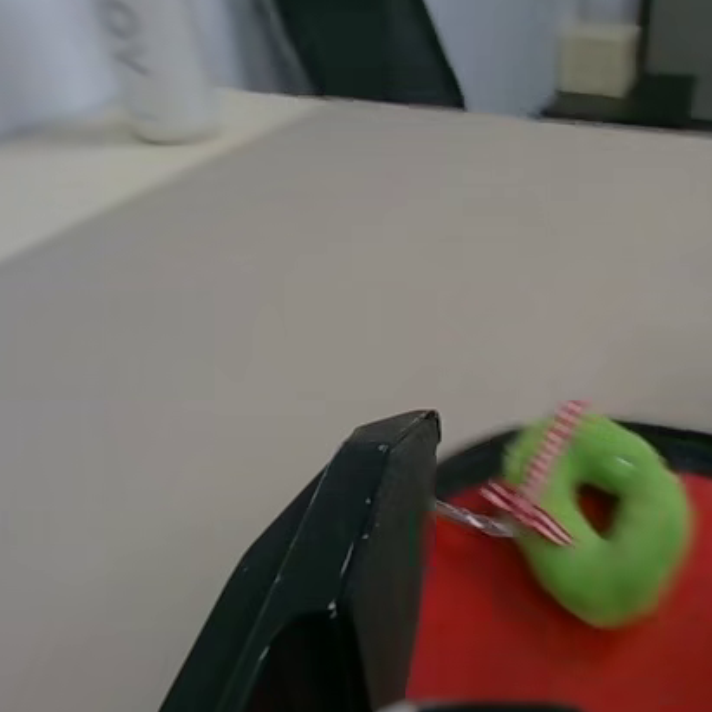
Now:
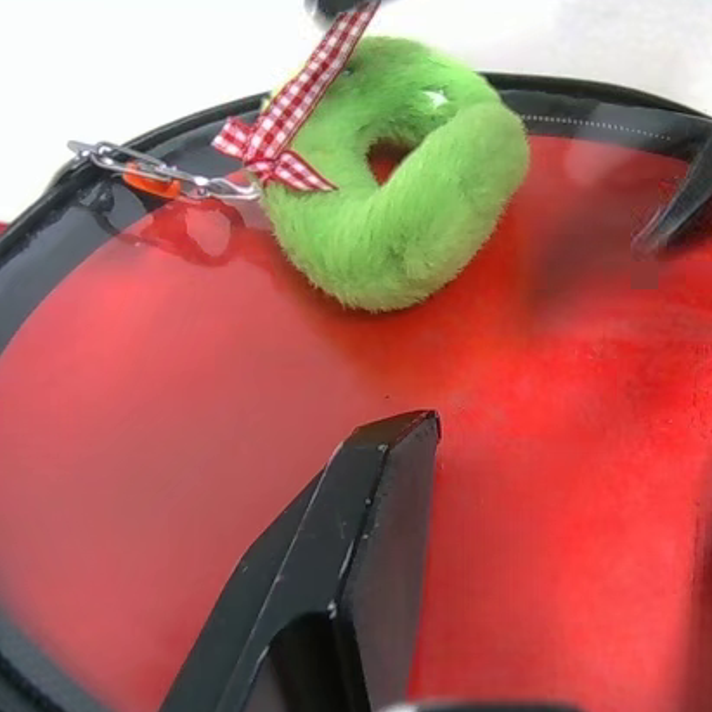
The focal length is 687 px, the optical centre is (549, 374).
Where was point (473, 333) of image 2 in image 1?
[669, 650]
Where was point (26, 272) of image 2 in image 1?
hidden
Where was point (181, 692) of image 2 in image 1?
on the gripper
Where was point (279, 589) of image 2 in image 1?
on the gripper
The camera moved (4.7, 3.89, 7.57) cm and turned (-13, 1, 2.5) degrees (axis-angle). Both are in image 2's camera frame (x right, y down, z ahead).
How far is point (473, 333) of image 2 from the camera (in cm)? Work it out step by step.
Same point in image 1: (669, 650)
Lens distortion: small
With the camera's turn undone = (669, 650) rotated by (13, -1, -2.5) degrees = (658, 476)
Parallax in x = 658 − 473 = 185 px
Pixels from centre = 658 − 549 = 109 px
Depth = (focal length × move right − pixels from centre × move ahead) / parallax = (687 × 4.7 − 109 × 7.57) / 185 = (3228.9 − 825.13) / 185 = 2403.77 / 185 = 13.0 cm
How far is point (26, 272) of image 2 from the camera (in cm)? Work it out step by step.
Same point in image 1: hidden, so can't triangulate
Depth ≈ 14.1 cm
